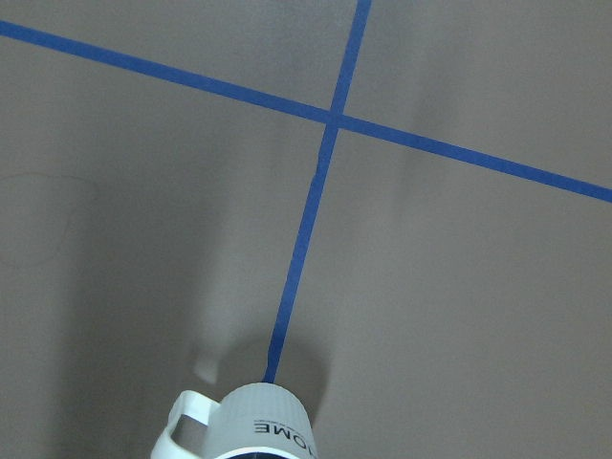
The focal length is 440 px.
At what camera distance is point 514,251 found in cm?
34.8

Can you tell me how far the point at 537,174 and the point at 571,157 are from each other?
1.23 inches

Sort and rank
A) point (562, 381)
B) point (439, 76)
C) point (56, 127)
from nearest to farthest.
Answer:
point (56, 127) < point (439, 76) < point (562, 381)

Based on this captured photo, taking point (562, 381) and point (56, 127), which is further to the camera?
point (562, 381)

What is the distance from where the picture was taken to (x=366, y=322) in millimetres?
341

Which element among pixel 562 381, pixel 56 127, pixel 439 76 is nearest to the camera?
pixel 56 127

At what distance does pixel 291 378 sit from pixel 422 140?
207mm

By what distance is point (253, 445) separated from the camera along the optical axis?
247mm

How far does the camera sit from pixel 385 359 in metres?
0.343

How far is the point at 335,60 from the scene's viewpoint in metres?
0.328

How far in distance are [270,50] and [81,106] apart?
0.461 feet

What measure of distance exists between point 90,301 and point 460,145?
30.0cm

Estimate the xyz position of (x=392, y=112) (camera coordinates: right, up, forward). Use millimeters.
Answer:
(64, 87, 334)

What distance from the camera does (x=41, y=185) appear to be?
315 mm

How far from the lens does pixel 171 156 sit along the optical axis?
0.321 m

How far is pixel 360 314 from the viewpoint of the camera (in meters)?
0.340

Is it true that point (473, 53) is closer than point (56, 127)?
No

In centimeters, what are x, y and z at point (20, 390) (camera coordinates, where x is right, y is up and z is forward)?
(-20.9, -11.8, 32.0)

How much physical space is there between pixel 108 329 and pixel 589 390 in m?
0.383

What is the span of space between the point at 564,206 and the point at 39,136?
0.398 meters

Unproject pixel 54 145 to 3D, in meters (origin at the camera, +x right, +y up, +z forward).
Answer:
(-0.180, 0.059, 0.314)

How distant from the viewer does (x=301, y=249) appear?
333mm

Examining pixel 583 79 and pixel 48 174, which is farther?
pixel 583 79
